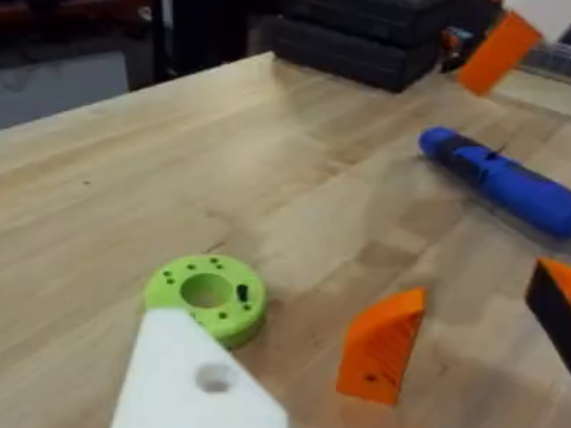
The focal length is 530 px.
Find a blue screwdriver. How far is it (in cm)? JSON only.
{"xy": [543, 203], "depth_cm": 50.2}
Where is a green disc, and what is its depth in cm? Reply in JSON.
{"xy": [206, 284], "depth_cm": 40.7}
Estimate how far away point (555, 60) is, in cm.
75.0
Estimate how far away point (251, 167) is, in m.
0.578
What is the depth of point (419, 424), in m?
0.337
